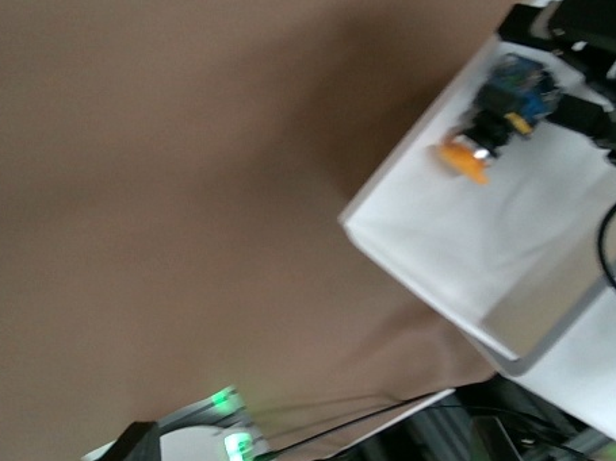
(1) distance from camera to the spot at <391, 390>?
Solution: About 82.6 cm
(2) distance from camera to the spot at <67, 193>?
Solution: About 49.2 cm
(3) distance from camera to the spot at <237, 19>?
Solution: About 46.4 cm
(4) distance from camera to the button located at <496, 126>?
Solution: About 34.2 cm
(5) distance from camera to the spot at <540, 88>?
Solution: About 33.0 cm
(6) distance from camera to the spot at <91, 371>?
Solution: About 60.3 cm
